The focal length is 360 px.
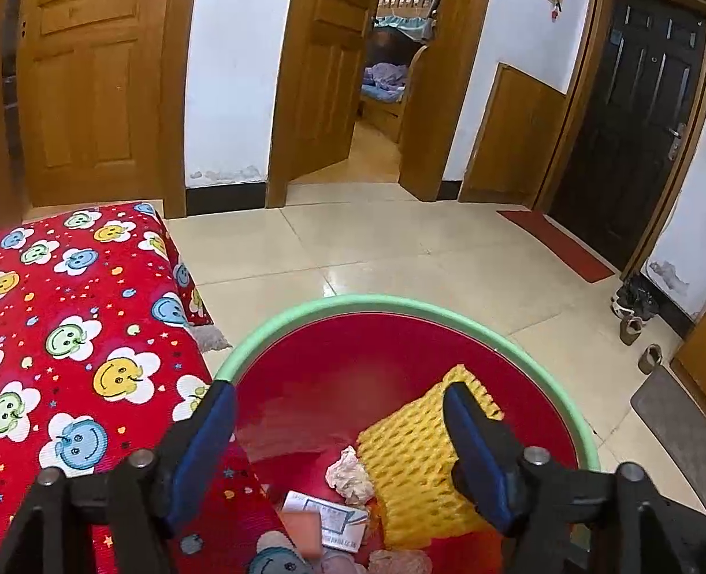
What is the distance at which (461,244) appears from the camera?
1.596 metres

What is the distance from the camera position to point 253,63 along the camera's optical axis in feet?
3.637

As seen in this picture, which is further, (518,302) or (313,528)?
(518,302)

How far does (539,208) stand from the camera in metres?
2.282

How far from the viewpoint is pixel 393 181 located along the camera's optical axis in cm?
209.8

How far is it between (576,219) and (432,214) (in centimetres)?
118.5

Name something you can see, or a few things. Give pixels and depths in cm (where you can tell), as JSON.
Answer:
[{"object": "printed paper slip", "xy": [331, 523], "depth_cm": 30.7}, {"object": "yellow foam net", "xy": [418, 471]}, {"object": "red mat", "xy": [557, 243], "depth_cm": 189.2}, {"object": "red smiley-flower cloth", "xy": [60, 344], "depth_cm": 15.3}]

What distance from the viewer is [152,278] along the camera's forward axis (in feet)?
0.707

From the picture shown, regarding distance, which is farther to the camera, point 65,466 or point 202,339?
point 202,339

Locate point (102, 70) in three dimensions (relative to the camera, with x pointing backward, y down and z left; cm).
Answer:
(-100.1, -92.0, 104.1)

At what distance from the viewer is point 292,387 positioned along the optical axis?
0.268m

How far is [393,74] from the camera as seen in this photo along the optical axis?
3354mm

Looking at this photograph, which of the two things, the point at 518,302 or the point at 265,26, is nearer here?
the point at 265,26

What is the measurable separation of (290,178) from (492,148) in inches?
46.92

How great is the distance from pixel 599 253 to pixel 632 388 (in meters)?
1.273

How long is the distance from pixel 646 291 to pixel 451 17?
1853mm

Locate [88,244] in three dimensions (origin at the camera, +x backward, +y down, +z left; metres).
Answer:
(-0.231, -0.036, 0.216)

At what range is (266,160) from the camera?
1.395 m
